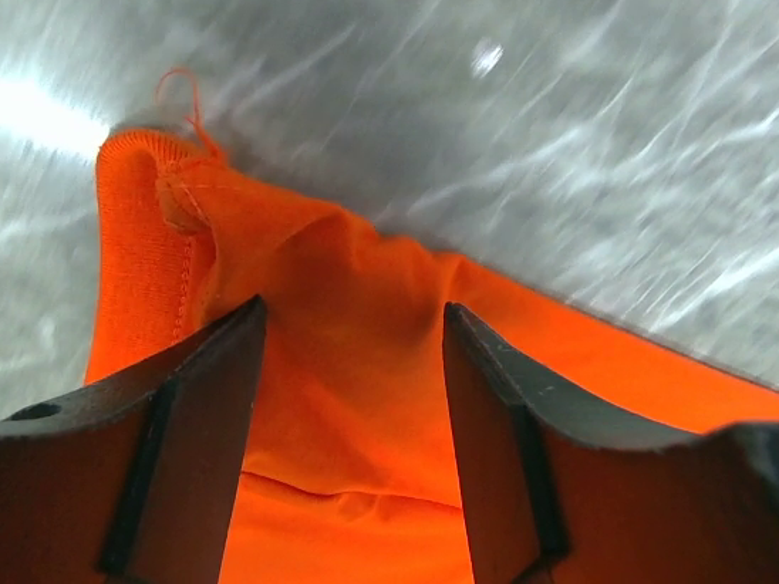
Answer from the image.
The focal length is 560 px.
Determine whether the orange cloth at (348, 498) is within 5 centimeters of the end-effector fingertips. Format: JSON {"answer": false}
